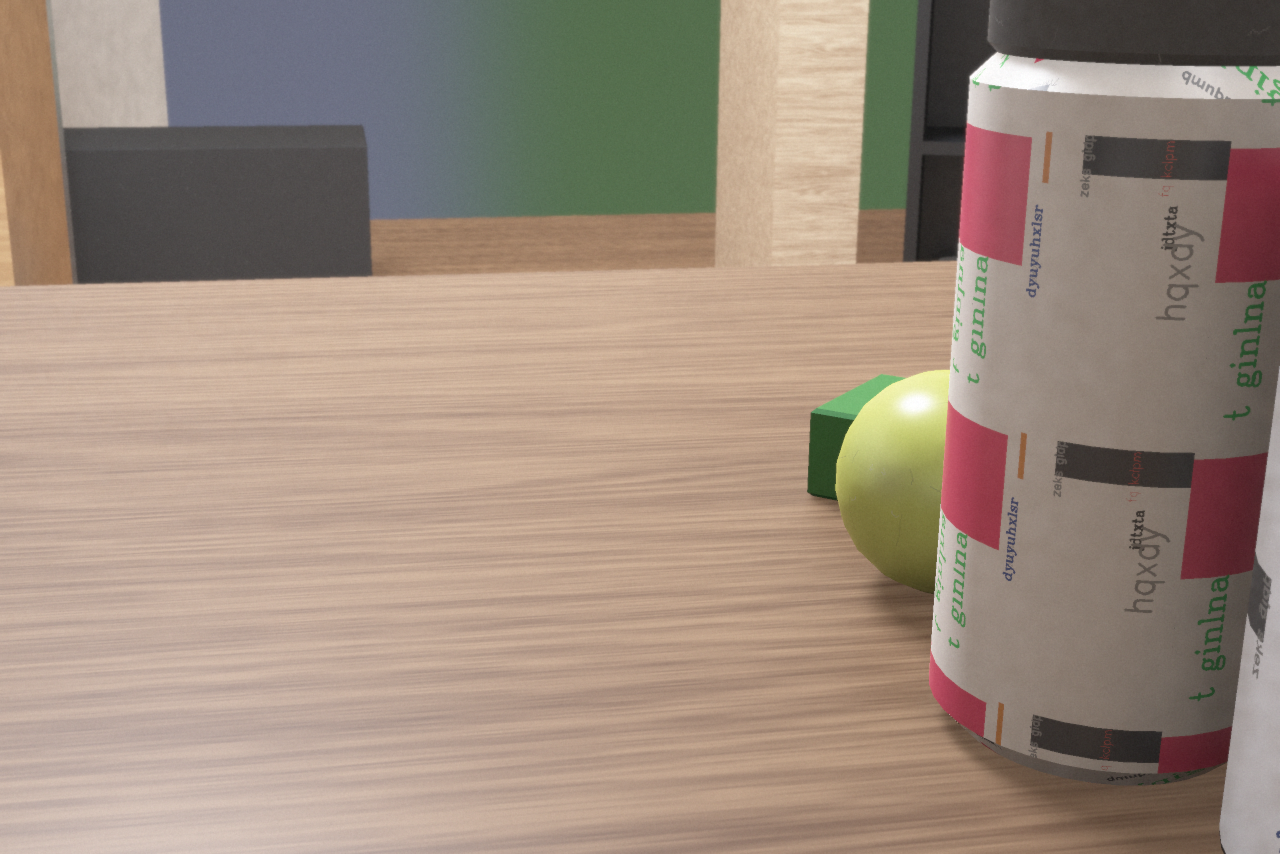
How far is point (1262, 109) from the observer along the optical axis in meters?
0.267

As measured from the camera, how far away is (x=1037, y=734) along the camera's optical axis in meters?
0.307

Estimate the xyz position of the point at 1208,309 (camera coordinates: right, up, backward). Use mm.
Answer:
(99, 21, -276)

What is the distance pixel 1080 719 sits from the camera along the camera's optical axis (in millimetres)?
302

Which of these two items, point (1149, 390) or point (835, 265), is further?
point (835, 265)

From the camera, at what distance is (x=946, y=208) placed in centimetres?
205.7

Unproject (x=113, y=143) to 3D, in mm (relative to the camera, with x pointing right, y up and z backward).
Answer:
(-1063, 572, -3196)

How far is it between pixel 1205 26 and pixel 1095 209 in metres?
0.035

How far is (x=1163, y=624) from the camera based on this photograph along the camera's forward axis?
0.294m

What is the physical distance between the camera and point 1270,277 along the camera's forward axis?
0.910ft

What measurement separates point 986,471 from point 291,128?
3.359 metres

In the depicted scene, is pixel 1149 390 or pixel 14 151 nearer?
pixel 1149 390

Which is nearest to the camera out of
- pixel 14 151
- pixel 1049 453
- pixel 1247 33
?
pixel 1247 33

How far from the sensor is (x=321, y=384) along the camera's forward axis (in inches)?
23.12

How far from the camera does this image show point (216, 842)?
0.943 feet

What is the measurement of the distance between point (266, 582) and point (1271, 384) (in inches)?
9.67

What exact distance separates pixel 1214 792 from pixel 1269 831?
0.047 meters

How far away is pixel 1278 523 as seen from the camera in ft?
0.841

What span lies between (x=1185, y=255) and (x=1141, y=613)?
67mm

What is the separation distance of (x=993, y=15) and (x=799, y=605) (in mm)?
158

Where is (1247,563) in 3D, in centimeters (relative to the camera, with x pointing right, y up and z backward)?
(11.3, -2.5, -29.5)

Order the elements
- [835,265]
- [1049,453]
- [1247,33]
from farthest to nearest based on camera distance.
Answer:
[835,265]
[1049,453]
[1247,33]
